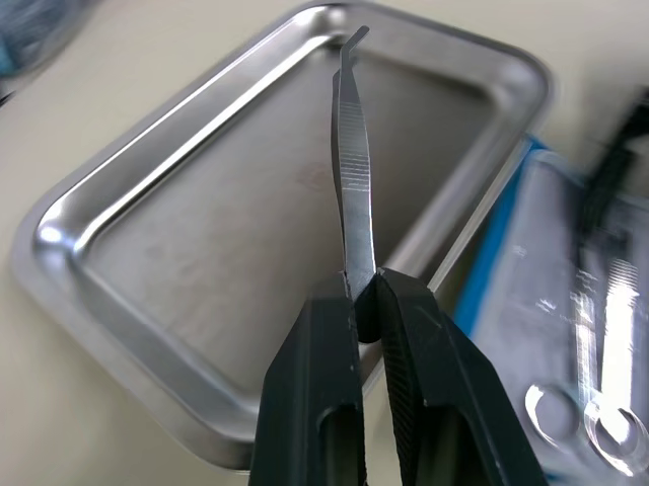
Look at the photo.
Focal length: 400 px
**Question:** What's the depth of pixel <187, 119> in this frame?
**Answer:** 27.3cm

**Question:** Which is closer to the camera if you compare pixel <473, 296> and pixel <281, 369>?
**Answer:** pixel <281, 369>

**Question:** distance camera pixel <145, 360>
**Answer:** 18.4cm

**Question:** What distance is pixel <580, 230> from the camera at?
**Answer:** 20.8cm

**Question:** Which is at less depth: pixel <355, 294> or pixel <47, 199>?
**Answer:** pixel <355, 294>

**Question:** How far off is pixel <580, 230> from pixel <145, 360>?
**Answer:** 22.8cm

